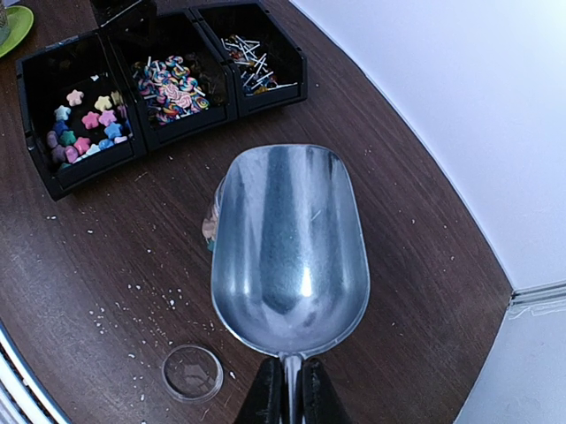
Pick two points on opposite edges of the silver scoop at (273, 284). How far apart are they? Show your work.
Actual size ~ 5.7 cm
Opposite edges: (211, 284), (369, 284)
Apparent size = 369 - 211 = 158 px
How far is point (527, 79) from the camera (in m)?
0.347
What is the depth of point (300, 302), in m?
0.117
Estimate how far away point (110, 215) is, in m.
0.298
